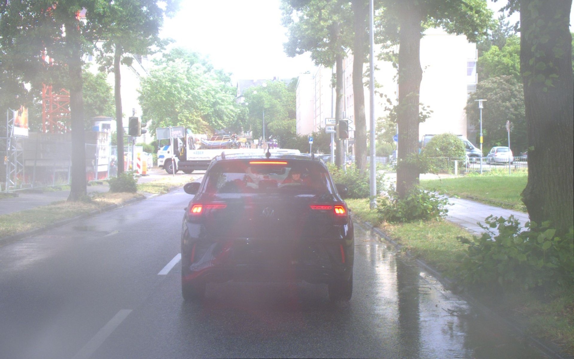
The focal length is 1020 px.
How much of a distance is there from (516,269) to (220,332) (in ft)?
9.41

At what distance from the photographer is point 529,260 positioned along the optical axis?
967 centimetres

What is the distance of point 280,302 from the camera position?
32.2 ft

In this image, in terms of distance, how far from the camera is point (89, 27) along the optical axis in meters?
29.3

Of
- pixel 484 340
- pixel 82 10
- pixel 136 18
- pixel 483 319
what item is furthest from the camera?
pixel 136 18

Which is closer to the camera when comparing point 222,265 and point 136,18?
point 222,265

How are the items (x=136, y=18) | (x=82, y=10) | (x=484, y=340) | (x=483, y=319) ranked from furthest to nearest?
(x=136, y=18) → (x=82, y=10) → (x=483, y=319) → (x=484, y=340)

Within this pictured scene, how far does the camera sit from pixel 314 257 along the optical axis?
9811 mm

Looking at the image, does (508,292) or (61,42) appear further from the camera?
(61,42)

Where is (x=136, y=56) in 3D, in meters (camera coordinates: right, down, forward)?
(-5.42, -4.31, 37.36)

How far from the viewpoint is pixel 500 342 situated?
28.2ft

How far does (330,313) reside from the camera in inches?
385

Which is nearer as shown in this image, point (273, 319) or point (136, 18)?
point (273, 319)

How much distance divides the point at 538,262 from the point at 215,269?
121 inches

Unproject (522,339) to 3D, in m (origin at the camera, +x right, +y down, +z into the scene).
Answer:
(2.01, 1.37, 8.67)

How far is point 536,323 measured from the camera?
897 cm

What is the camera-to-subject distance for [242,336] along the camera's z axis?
9.33 meters

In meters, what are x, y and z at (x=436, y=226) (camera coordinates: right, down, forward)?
(3.04, 1.01, 20.53)

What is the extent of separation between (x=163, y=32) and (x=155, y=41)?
4732 mm

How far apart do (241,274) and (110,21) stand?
19978 mm

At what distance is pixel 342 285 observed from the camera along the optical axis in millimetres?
9871

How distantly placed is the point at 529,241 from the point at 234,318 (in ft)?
9.70

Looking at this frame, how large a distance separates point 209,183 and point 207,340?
149cm
